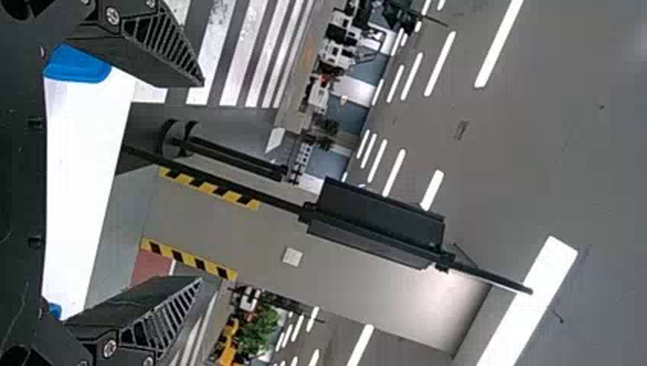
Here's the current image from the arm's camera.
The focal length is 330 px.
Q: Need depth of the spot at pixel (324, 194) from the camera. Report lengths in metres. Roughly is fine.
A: ~1.71 metres.
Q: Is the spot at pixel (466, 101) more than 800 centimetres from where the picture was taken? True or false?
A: False.
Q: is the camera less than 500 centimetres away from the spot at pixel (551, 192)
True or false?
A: True.
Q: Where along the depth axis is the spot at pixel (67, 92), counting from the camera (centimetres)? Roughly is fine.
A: ~40 centimetres.
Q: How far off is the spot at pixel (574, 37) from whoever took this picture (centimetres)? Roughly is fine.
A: ~255 centimetres.
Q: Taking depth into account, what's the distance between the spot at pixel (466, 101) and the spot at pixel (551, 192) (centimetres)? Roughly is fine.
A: ~223 centimetres.
